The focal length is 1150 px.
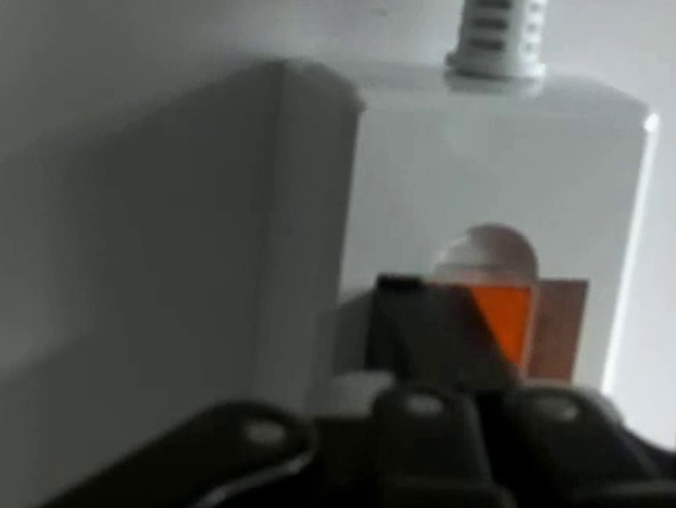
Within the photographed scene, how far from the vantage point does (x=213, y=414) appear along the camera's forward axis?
123 mm

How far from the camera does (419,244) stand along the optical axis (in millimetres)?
171

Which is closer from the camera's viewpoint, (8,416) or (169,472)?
(169,472)

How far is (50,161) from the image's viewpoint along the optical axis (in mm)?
191

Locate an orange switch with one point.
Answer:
(505, 313)

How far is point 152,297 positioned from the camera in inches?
7.97

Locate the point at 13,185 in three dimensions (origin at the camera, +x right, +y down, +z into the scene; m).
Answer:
(-0.055, -0.012, 0.190)

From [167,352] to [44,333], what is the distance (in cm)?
2.3

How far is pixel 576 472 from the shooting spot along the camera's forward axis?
0.388 ft

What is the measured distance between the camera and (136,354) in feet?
0.672

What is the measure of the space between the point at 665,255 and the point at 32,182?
11.9 centimetres

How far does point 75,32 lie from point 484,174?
2.79 inches

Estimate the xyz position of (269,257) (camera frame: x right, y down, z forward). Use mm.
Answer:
(-12, 1, 202)

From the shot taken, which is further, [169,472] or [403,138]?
[403,138]

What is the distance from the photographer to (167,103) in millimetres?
193

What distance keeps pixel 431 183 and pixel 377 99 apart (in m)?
0.015

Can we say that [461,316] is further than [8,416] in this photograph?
No

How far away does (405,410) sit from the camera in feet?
0.422
